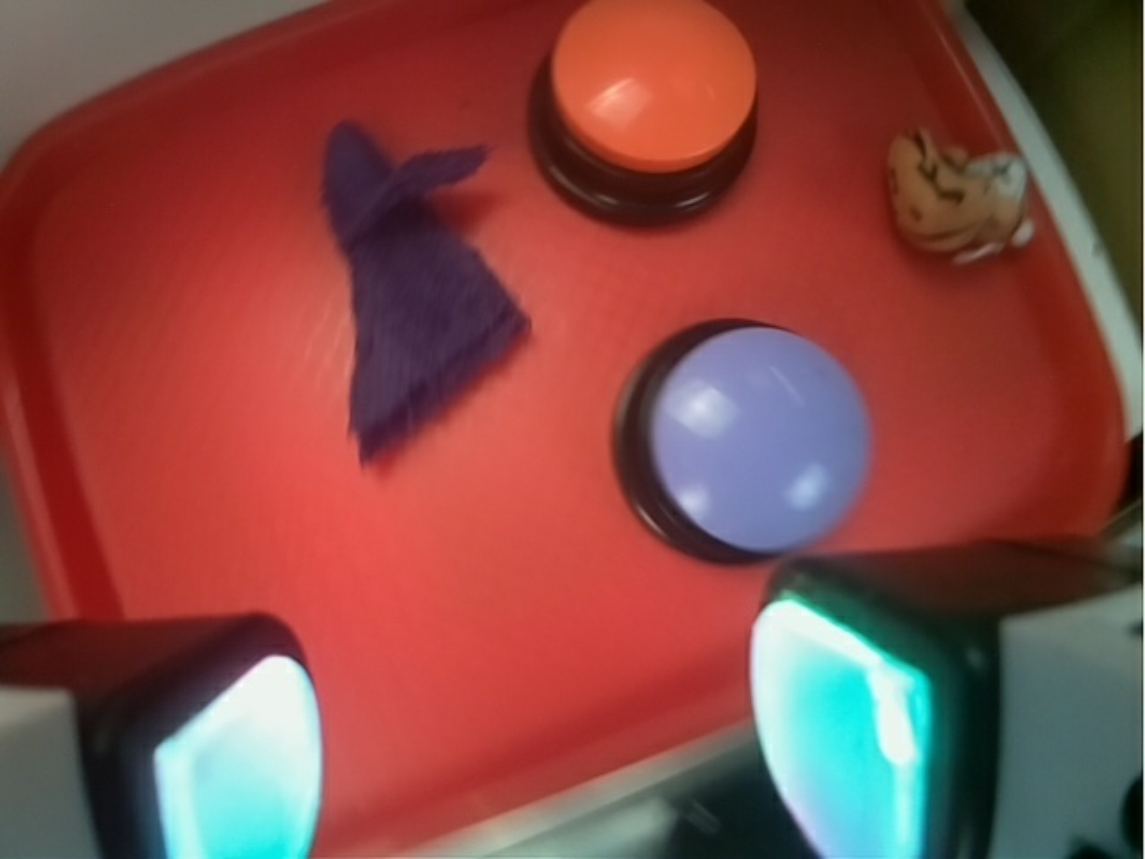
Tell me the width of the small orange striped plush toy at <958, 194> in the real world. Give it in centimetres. around 5.0 centimetres
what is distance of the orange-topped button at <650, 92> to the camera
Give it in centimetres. around 19.0 centimetres
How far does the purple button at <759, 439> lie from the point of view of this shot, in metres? around 0.186 metres
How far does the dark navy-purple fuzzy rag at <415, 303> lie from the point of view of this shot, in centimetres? around 20.8 centimetres
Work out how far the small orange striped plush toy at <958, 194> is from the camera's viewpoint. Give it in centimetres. around 20.2 centimetres
